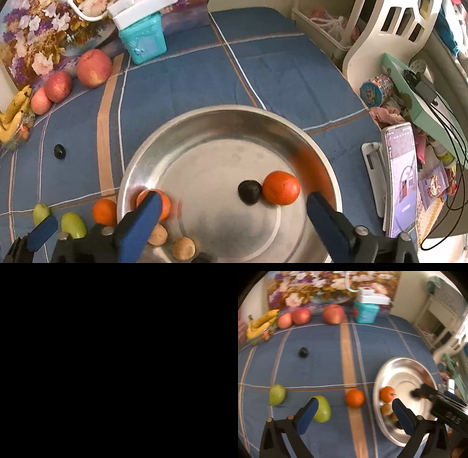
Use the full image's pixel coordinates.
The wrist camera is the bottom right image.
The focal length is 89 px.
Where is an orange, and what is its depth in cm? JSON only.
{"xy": [355, 398], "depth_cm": 15.4}
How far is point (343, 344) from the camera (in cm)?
23.3
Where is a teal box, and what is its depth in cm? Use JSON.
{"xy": [366, 313], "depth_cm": 26.3}
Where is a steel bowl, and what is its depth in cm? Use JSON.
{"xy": [403, 363], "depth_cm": 21.9}
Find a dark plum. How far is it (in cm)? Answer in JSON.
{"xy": [303, 352], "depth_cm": 19.2}
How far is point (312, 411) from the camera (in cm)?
8.3
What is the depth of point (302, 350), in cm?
19.0
